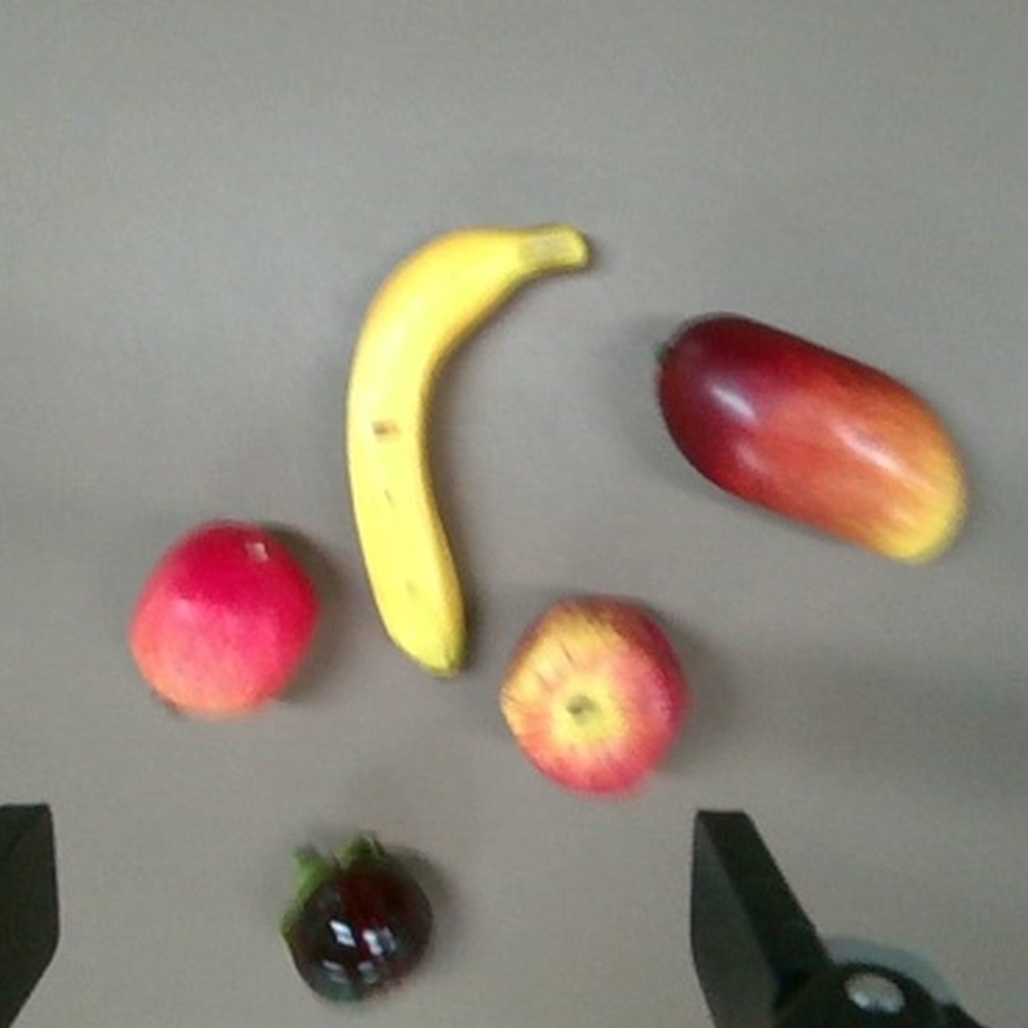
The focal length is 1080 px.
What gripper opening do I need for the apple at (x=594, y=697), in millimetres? 67 mm.
